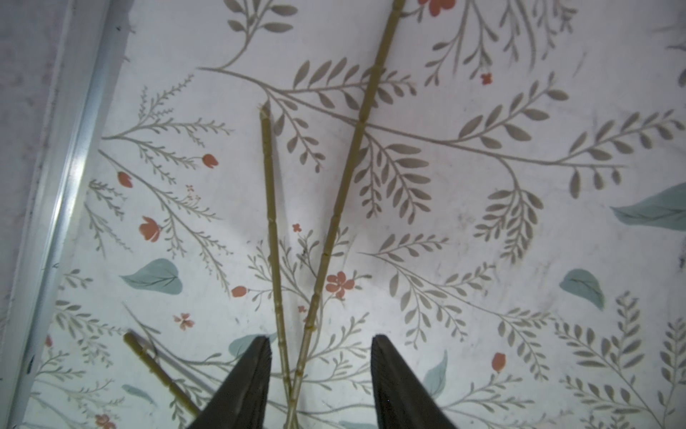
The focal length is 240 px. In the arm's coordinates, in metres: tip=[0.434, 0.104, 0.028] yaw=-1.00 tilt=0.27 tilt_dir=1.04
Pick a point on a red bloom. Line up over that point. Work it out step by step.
Red bloom: at (187, 324)
Spot straight below the gripper: (332, 312)
Gap right in the image ~ -0.078 m
Gap up in the image ~ -0.013 m
Image right, in the arm's axes = (cos(yaw), sin(yaw)) = (cos(-1.00), sin(-1.00)) = (0.540, -0.841)
Image up, in the arm's axes = (-sin(yaw), cos(yaw)) = (0.841, 0.540)
Move = gap right * image right + gap up * image up = -0.078 * (0.540, -0.841) + (-0.013) * (0.841, 0.540) = (-0.053, 0.059) m
New position = tip + move = (0.434, 0.104) + (-0.053, 0.059) = (0.381, 0.163) m
Length of the move = sqrt((-0.053)**2 + 0.059**2) = 0.079 m
Lined up to begin with (within 0.02 m)? 0.079 >= 0.02, so no
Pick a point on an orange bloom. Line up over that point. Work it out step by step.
Orange bloom: at (148, 228)
Spot straight below the gripper: (332, 312)
Gap right in the image ~ -0.090 m
Gap up in the image ~ 0.038 m
Image right, in the arm's axes = (cos(yaw), sin(yaw)) = (cos(-1.00), sin(-1.00)) = (0.540, -0.841)
Image up, in the arm's axes = (-sin(yaw), cos(yaw)) = (0.841, 0.540)
Move = gap right * image right + gap up * image up = -0.090 * (0.540, -0.841) + 0.038 * (0.841, 0.540) = (-0.017, 0.096) m
New position = tip + move = (0.434, 0.104) + (-0.017, 0.096) = (0.417, 0.200) m
Length of the move = sqrt((-0.017)**2 + 0.096**2) = 0.097 m
Lined up to begin with (within 0.02 m)? 0.097 >= 0.02, so no
